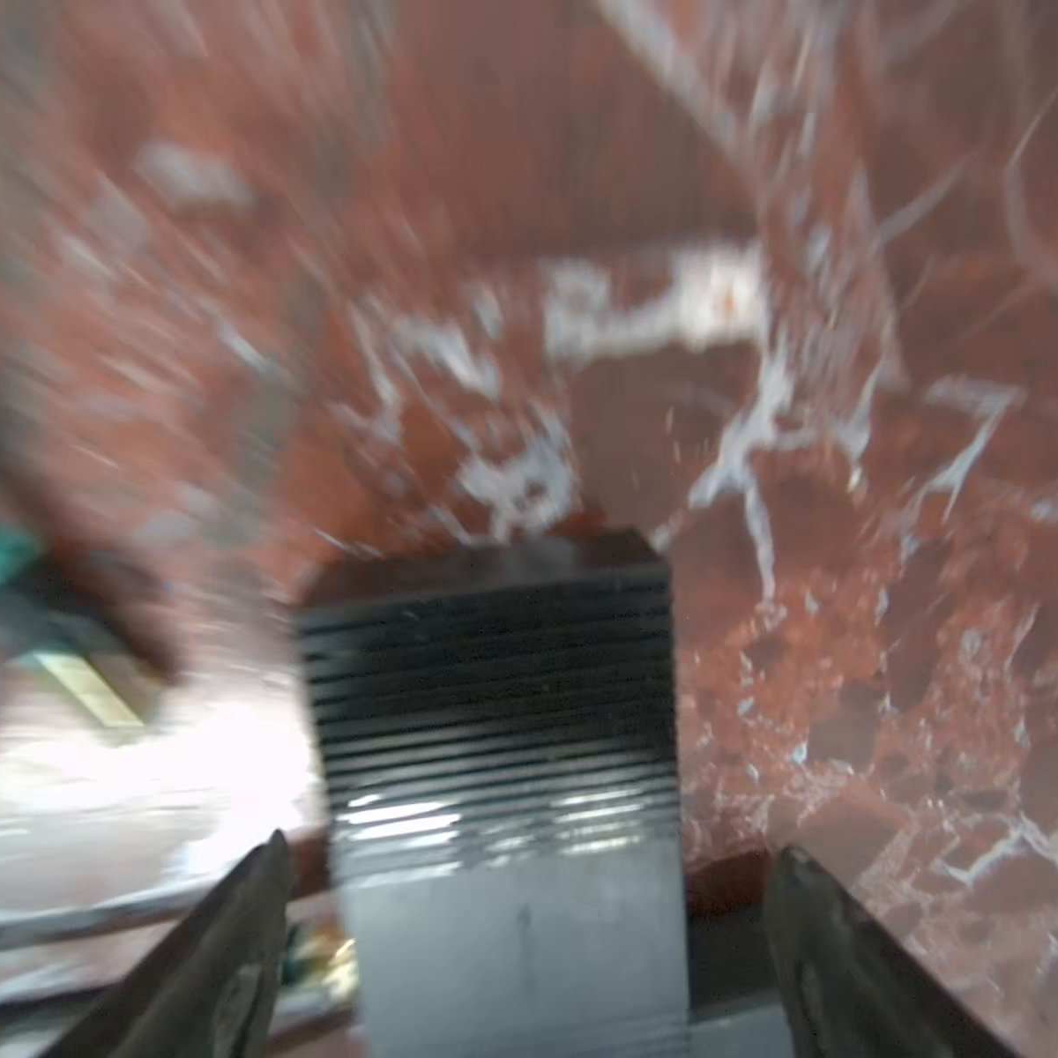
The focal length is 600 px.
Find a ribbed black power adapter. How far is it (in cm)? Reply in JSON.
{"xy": [492, 696], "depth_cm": 11.0}
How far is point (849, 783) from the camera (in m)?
0.169
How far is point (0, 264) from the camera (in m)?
0.103
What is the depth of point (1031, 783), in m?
0.184
